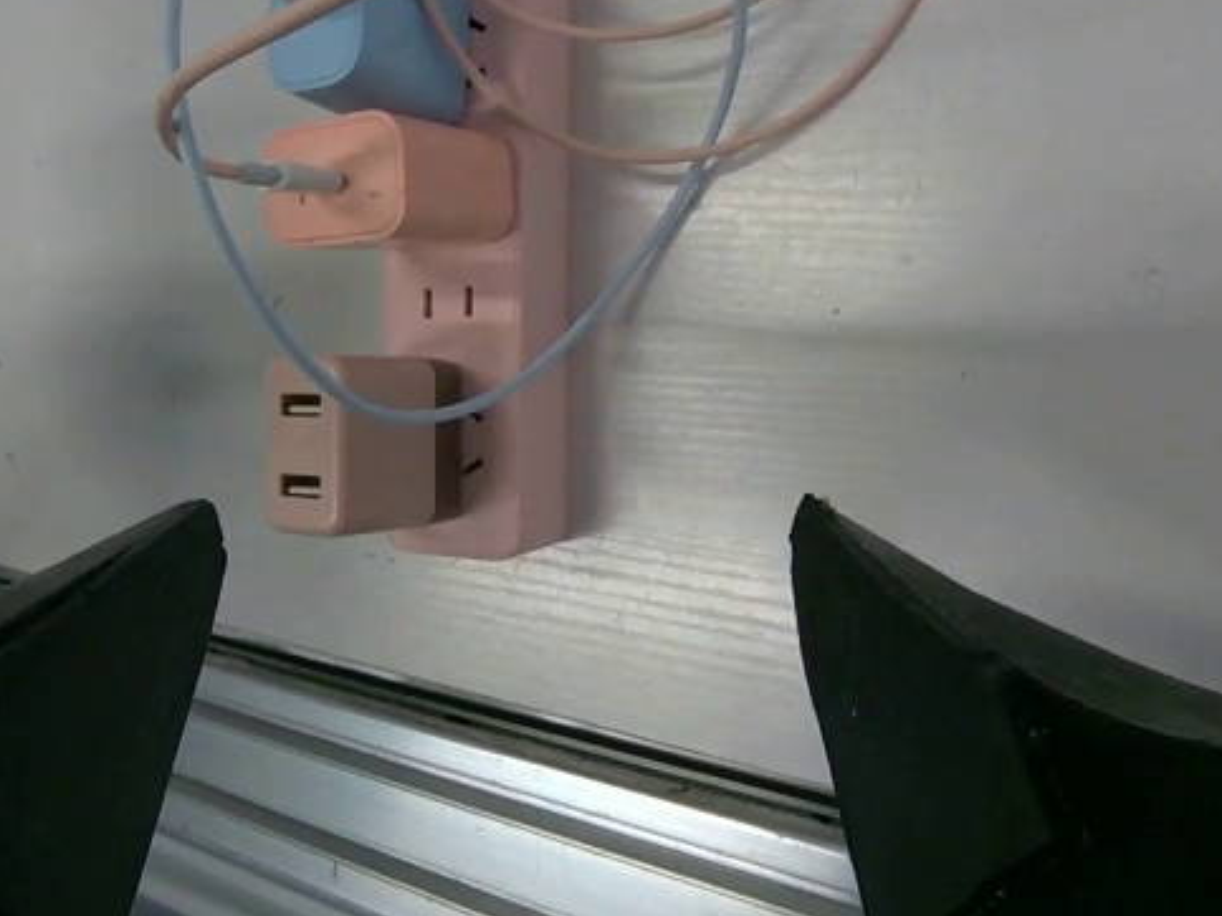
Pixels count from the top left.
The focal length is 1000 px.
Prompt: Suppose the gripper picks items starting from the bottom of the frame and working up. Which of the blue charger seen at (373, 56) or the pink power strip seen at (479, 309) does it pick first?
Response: the pink power strip

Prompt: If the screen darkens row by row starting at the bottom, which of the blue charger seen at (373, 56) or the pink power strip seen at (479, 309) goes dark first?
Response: the pink power strip

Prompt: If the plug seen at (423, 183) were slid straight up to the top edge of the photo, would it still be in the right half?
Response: no

